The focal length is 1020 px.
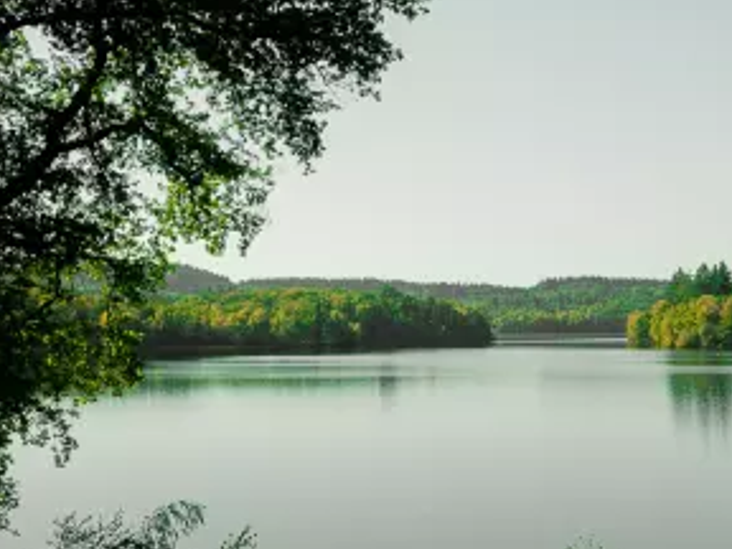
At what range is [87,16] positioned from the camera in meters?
9.28

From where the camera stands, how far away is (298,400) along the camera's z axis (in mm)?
75039

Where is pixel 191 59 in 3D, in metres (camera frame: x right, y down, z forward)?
(-2.09, -2.67, 13.03)

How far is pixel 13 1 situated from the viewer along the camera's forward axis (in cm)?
1069

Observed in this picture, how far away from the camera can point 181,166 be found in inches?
517

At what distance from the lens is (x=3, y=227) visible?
12735 mm

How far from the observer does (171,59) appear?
12.5m

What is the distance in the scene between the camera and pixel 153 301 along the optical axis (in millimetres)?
17979

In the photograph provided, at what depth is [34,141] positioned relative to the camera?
13166 millimetres

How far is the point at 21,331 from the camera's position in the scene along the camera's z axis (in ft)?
46.2

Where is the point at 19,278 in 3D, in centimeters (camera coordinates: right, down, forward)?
(-427, 2, 1378)
